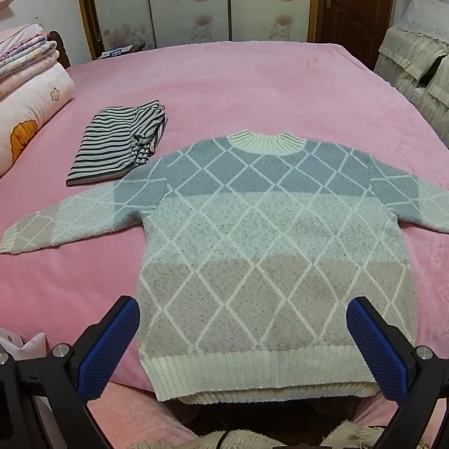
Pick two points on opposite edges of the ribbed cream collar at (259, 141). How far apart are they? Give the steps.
Real span ≈ 17.3 cm
Endpoints: (228, 141), (305, 143)
Span in the image = √((305 − 228)² + (143 − 141)²) = 77 px
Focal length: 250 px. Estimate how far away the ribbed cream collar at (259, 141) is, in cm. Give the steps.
Depth = focal length × real span / span in the image = 250 × 17.3 / 77 = 56.2 cm
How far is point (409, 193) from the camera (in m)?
0.431
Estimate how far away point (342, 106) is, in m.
0.655
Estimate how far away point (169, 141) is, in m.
0.571
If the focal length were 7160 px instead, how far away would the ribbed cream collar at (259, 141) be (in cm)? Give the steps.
Depth = focal length × real span / span in the image = 7160 × 17.3 / 77 = 1608.7 cm
